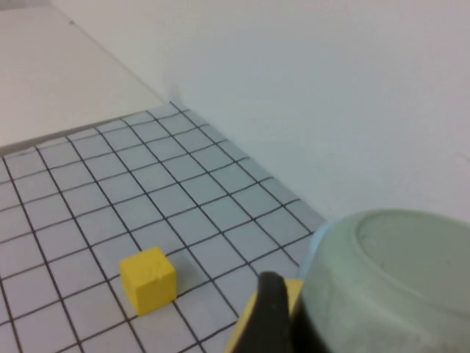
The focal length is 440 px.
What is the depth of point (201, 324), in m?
0.370
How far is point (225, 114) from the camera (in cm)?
56.2
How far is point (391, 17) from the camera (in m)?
0.315
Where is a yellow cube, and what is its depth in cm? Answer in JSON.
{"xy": [147, 272], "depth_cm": 36.1}
